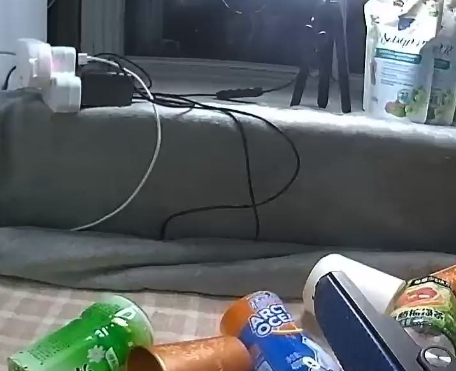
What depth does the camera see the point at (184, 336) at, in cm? 37.2
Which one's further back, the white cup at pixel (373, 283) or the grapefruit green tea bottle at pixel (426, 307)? white cup
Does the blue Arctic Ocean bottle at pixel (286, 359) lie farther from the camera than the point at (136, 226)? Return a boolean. false
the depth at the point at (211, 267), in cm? 43.8
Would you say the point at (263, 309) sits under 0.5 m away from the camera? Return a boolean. true
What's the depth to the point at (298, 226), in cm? 46.6
